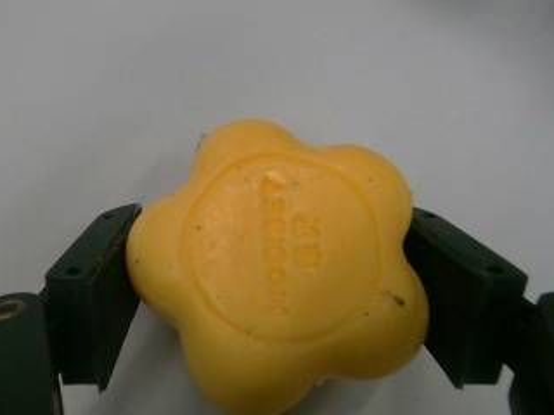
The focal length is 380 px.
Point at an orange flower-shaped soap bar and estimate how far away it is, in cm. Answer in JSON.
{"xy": [267, 265], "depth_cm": 6.3}
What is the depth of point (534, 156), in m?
0.127
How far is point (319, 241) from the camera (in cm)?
6.4
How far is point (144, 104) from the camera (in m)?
0.136
